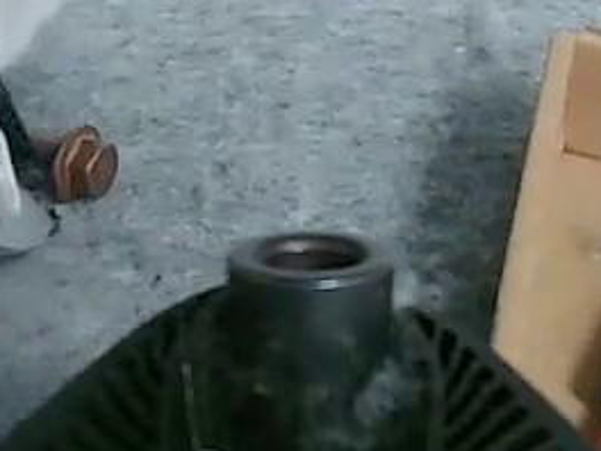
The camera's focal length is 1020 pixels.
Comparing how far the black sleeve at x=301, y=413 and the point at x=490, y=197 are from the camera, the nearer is the black sleeve at x=301, y=413.
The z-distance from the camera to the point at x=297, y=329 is 4 inches.
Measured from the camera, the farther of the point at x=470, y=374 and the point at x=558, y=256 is the point at x=558, y=256.
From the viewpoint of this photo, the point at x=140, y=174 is 11 inches away.
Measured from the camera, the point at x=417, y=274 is 10 inches away.
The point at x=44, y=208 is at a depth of 10 inches.
